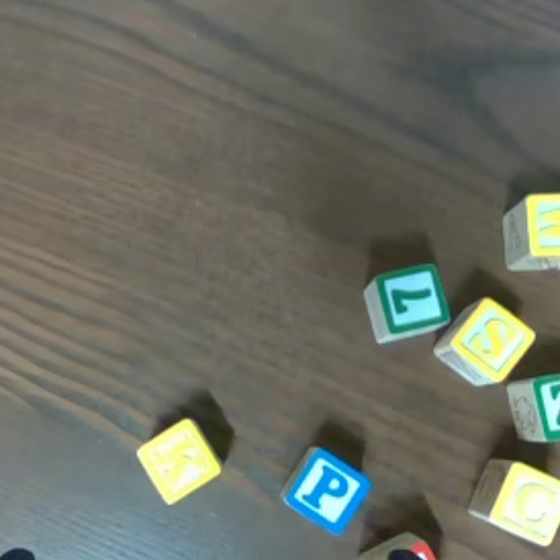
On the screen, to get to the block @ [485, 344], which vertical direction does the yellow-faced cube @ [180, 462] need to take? Up.
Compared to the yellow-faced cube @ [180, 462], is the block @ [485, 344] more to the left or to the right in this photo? Right.
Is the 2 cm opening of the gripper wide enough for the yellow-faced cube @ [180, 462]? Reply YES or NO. NO.
